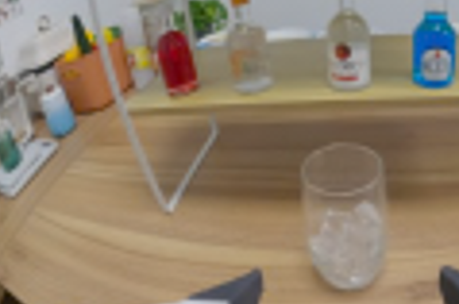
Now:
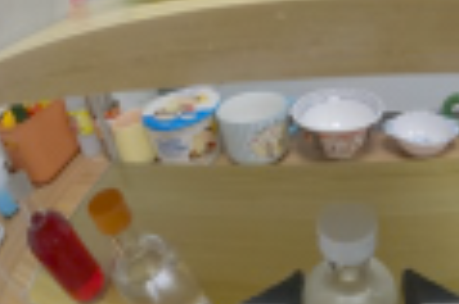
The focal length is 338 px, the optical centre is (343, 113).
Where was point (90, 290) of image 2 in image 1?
[189, 83]
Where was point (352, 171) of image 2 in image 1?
hidden
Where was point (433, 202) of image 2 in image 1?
[403, 48]
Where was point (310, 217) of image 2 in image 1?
hidden
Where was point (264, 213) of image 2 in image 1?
[301, 54]
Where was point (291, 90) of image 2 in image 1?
hidden
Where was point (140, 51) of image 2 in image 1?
out of view
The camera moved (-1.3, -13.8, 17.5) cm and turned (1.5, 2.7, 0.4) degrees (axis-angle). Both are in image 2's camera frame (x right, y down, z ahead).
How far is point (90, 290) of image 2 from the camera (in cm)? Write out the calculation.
Same point in image 1: (189, 83)
Lens distortion: too large to triangulate
Depth by eye ~ 14.7 cm
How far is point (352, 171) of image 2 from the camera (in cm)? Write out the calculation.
Same point in image 1: hidden, so can't triangulate
Depth by eye ~ 28.1 cm
